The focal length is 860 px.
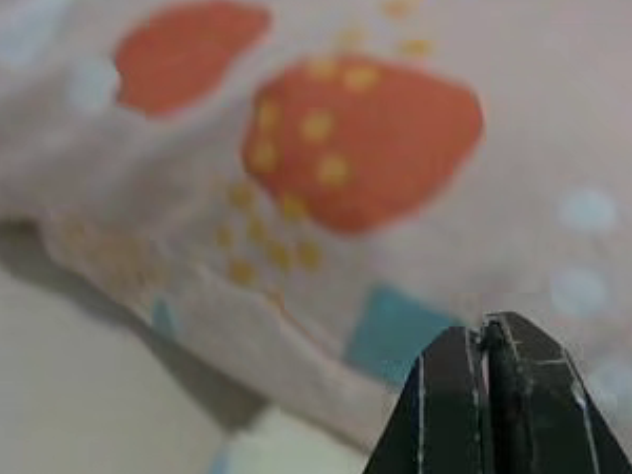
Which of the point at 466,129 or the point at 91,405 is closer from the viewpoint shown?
the point at 466,129

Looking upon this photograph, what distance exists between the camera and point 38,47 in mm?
352

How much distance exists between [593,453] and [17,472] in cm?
30.8

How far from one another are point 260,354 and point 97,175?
0.10 m

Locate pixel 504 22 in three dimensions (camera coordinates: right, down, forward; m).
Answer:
(0.056, -0.064, 0.255)

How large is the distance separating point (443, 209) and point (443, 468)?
15.6cm

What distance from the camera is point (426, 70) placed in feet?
0.81

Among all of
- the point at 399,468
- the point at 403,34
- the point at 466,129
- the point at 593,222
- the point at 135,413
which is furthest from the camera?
the point at 135,413

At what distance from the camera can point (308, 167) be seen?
252 mm

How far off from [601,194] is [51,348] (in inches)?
10.35

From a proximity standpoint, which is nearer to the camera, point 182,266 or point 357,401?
point 357,401

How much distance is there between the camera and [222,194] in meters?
0.28

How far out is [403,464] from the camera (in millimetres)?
79

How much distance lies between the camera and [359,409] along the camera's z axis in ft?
0.80

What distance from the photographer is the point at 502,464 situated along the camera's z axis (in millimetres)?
80

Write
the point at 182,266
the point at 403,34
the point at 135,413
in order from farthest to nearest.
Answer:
the point at 135,413
the point at 182,266
the point at 403,34

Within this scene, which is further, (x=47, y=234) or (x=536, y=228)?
(x=47, y=234)

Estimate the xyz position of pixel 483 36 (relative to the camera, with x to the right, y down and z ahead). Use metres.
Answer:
(0.049, -0.059, 0.251)

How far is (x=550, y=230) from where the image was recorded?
0.21m

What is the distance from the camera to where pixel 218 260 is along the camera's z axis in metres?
0.29

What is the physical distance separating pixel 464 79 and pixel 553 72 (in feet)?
0.08

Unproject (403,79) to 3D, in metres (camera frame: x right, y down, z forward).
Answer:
(0.025, -0.045, 0.248)
